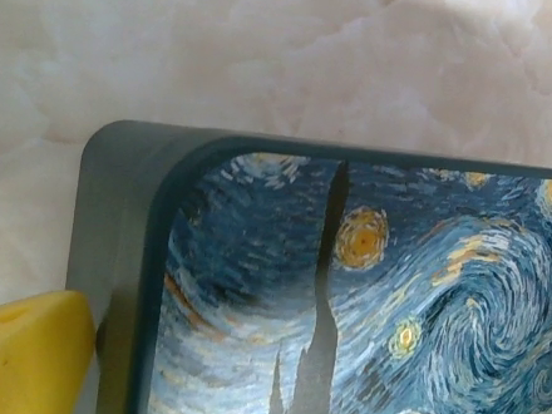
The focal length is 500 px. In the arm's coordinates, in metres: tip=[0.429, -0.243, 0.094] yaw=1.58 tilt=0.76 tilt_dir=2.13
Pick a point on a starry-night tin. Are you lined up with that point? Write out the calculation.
Starry-night tin: pixel (286, 287)
Where the gripper would land if it went straight down: (339, 320)
Offset right in the picture ~ -0.012 m
Offset up in the picture ~ 0.009 m
Picture right, in the arm's axes = (cos(yaw), sin(yaw)) = (cos(1.58), sin(1.58)) = (-0.009, 1.000)
Picture up, in the arm's axes = (-sin(yaw), cos(yaw)) = (-1.000, -0.009)
Move = offset right * picture right + offset up * picture up = -0.012 * (-0.009, 1.000) + 0.009 * (-1.000, -0.009) = (-0.009, -0.012) m
Goal = tip + move = (0.429, -0.243) + (-0.009, -0.012) = (0.420, -0.255) m
Length of the move = sqrt((-0.009)**2 + (-0.012)**2) = 0.015 m
Lined up (within 0.02 m)? 0.015 < 0.02, so yes
